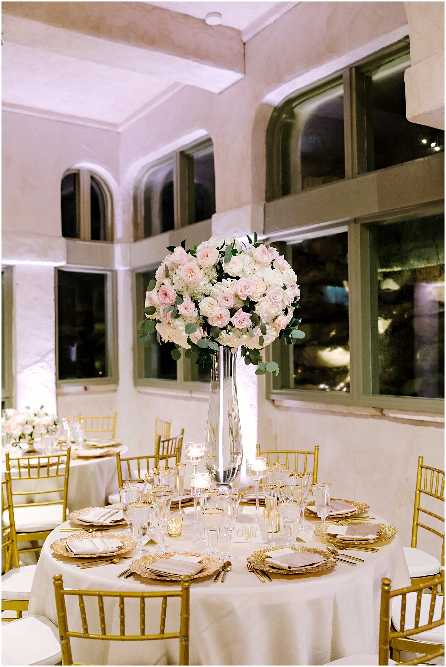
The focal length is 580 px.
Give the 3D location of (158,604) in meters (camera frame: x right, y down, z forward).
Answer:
(-0.19, 0.82, 1.75)

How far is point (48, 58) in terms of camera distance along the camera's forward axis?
17.3 ft

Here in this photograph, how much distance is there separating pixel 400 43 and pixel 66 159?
398 centimetres

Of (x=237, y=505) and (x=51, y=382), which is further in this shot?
(x=51, y=382)

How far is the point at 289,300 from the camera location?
7.98 ft

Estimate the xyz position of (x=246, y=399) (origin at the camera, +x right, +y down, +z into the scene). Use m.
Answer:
(0.20, 0.57, 5.02)

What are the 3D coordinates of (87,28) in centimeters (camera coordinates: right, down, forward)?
(-98, -220, 419)

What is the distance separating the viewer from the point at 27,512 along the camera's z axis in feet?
12.6

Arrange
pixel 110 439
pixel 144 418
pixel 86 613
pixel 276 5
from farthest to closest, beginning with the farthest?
pixel 144 418 → pixel 110 439 → pixel 276 5 → pixel 86 613

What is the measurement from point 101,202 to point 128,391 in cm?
233

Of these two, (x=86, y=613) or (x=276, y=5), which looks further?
(x=276, y=5)

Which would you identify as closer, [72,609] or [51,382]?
[72,609]

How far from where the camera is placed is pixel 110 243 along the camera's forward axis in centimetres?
700

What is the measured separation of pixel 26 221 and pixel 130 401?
236 cm

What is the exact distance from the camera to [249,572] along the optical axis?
1899mm

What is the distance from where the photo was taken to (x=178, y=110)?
5.96 meters

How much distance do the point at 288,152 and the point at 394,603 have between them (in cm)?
377

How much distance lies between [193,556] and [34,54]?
15.9 feet

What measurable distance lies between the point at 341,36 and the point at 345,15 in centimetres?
14

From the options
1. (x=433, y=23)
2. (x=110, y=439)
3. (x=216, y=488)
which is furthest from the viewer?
(x=110, y=439)

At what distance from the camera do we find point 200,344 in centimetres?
235

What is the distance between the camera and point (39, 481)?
13.0 ft

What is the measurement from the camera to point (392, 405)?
387cm
